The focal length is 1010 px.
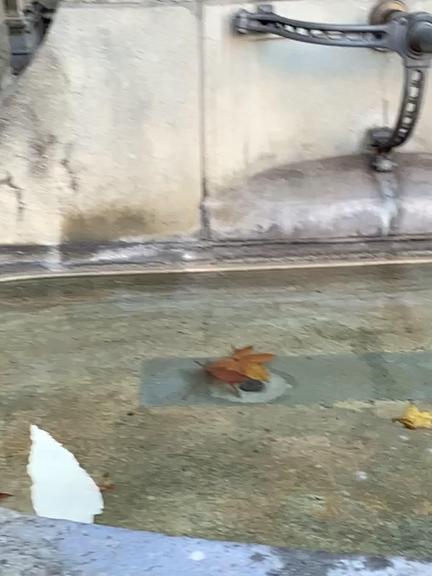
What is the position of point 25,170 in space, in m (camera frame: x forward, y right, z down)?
(2.43, -0.45, -0.28)

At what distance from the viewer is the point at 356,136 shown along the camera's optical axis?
2.57 meters

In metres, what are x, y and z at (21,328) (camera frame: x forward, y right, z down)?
(2.48, -0.48, 0.10)

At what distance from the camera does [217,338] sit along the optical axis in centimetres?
259

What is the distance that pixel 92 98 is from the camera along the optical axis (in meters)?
2.38

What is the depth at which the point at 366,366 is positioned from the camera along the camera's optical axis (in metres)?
2.69

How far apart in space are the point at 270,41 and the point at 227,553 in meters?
1.46

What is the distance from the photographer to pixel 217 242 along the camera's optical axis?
2514mm

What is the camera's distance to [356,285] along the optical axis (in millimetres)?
2602

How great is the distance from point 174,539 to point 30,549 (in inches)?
7.6

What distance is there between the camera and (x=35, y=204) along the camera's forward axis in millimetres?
2460

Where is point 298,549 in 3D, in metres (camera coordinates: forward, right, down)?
(2.23, 0.19, 0.58)

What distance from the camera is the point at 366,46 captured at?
2.37 m

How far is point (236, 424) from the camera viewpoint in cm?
277
